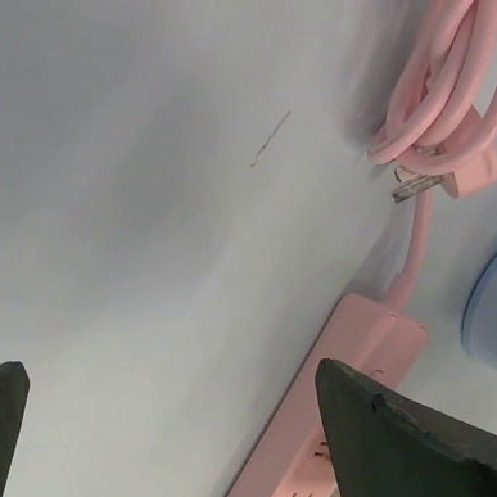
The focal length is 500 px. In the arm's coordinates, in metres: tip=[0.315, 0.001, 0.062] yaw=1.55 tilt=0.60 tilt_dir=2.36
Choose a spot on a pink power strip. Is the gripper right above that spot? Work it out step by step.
Pink power strip: pixel (287, 482)
Where the gripper would land: (110, 301)
Error right in the image ≈ 0.077 m
Error up in the image ≈ -0.105 m
Image right, in the arm's axes = (cos(yaw), sin(yaw)) = (cos(1.55), sin(1.55)) = (0.021, 1.000)
Image up, in the arm's axes = (-sin(yaw), cos(yaw)) = (-1.000, 0.021)
Move = error right × image right + error up × image up = 0.077 × (0.021, 1.000) + (-0.105) × (-1.000, 0.021) = (0.107, 0.075) m
Goal = tip + move = (0.315, 0.001) + (0.107, 0.075) = (0.422, 0.076) m
Distance to move = √(0.107² + 0.075²) = 0.131 m
Lined up (within 0.02 m)? 0.131 ≥ 0.02, so no
